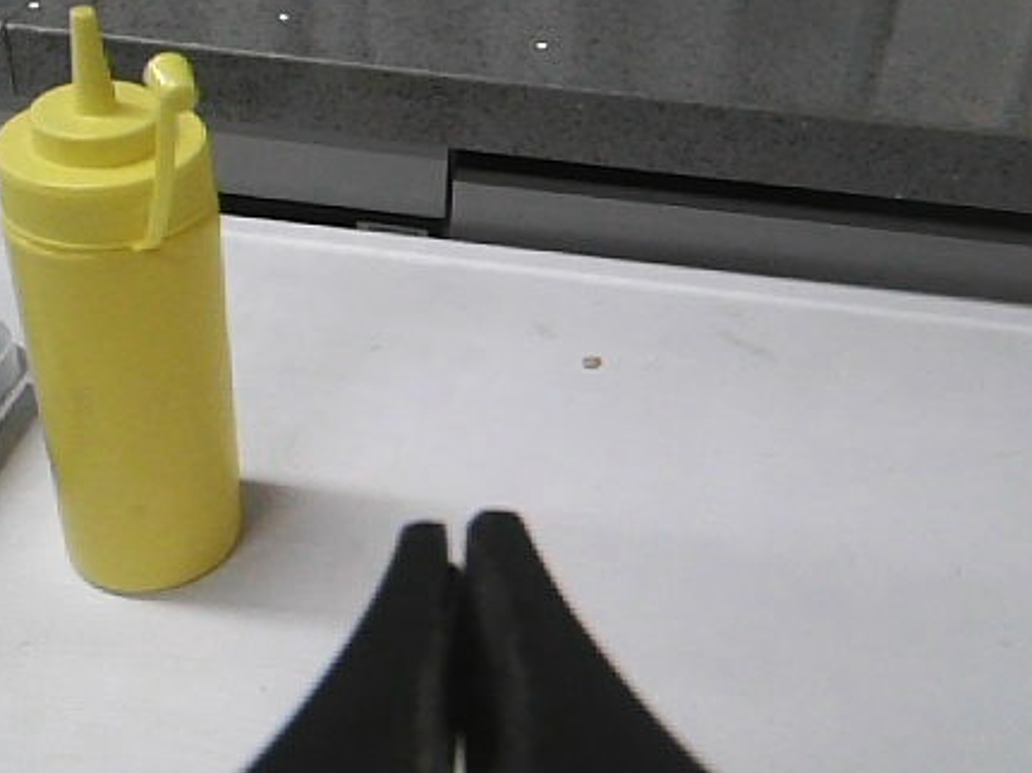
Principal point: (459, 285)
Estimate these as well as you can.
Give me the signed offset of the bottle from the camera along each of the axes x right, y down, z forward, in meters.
(-0.100, -0.033, 0.329)
